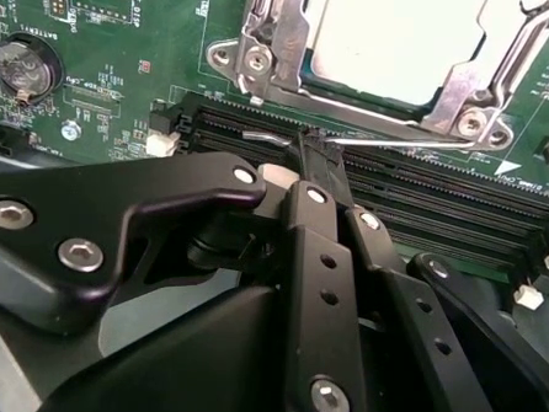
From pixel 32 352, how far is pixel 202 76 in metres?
0.11

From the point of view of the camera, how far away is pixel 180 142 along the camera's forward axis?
0.16 m

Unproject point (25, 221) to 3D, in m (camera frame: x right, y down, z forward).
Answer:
(-0.038, 0.002, 0.074)

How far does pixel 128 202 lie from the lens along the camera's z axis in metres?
0.09

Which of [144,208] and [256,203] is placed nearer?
[144,208]

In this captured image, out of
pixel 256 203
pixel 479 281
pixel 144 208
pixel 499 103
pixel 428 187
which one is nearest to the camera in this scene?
pixel 144 208

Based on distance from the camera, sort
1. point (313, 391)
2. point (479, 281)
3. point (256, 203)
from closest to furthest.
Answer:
1. point (313, 391)
2. point (256, 203)
3. point (479, 281)

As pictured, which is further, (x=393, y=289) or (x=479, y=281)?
(x=479, y=281)

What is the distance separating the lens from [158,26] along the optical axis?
0.501 ft

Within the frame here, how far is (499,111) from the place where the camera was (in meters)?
0.15

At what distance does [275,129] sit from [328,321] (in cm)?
9.8

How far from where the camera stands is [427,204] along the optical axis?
0.574 feet

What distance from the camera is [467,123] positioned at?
151 millimetres

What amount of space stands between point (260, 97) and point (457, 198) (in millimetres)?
78

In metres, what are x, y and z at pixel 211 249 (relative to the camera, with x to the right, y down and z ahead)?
(-0.015, 0.010, 0.113)

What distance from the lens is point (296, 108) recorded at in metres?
0.16

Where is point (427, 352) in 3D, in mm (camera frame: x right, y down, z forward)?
(26, 25, 82)

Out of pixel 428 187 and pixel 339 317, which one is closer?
pixel 339 317

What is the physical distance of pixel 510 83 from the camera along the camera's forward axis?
14.2cm

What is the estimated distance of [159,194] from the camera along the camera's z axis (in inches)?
3.71

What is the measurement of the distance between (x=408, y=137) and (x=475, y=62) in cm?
3.2

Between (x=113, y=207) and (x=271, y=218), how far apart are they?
1.55 inches

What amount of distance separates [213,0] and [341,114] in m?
0.05
